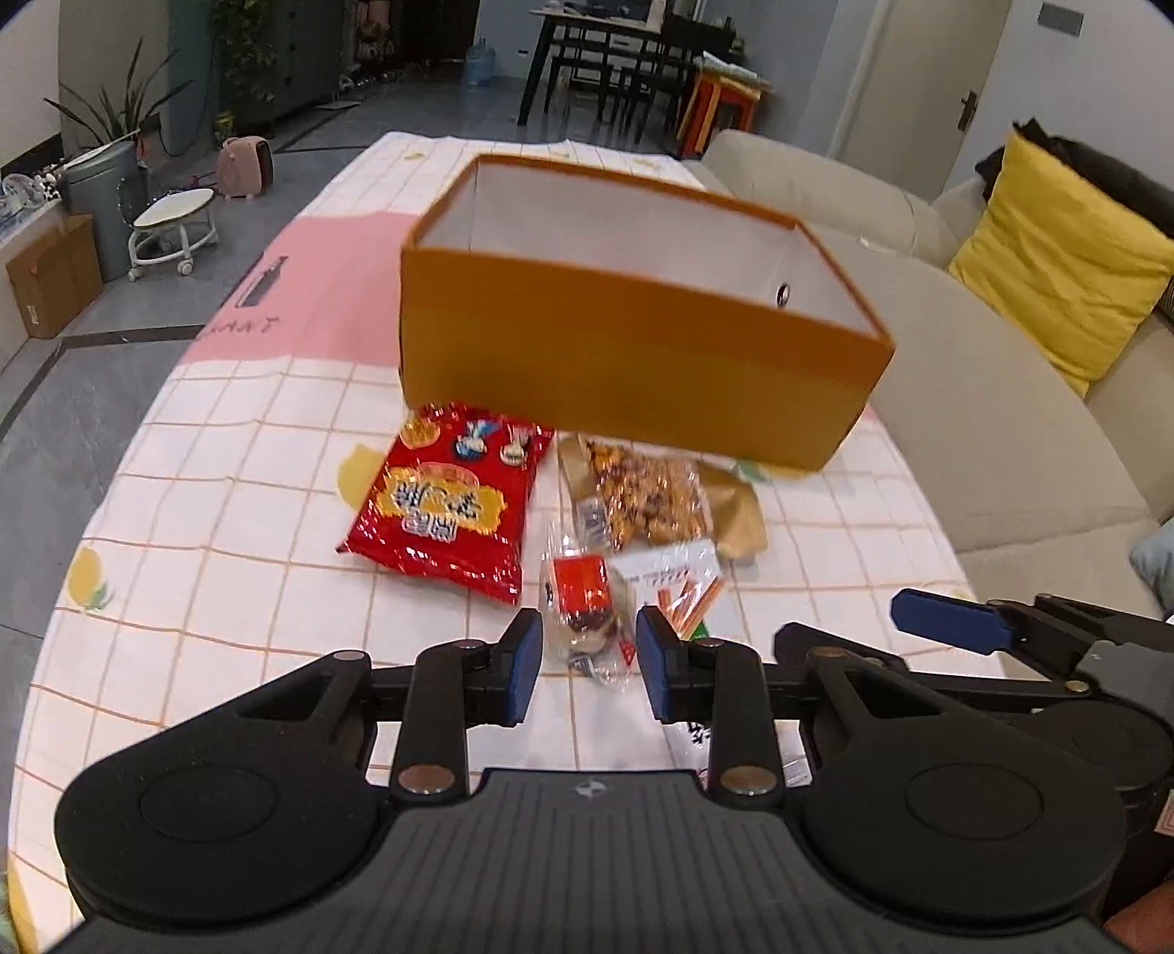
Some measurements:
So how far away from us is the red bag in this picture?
Estimated at 26cm.
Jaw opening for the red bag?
About 8cm across.
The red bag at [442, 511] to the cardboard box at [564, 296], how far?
Looks like 13cm.
